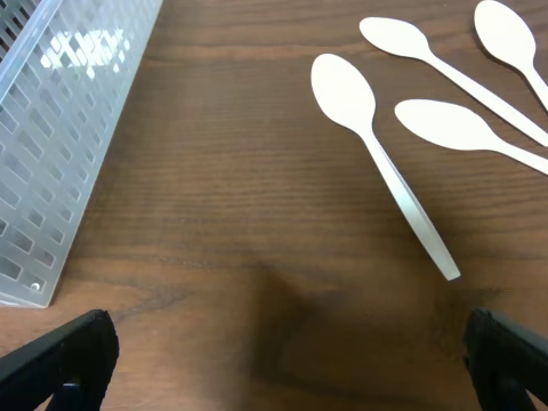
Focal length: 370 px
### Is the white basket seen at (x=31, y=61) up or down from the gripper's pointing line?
up

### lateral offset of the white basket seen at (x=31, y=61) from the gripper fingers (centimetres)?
left: 12.2 cm

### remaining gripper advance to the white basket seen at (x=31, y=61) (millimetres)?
about 116 mm

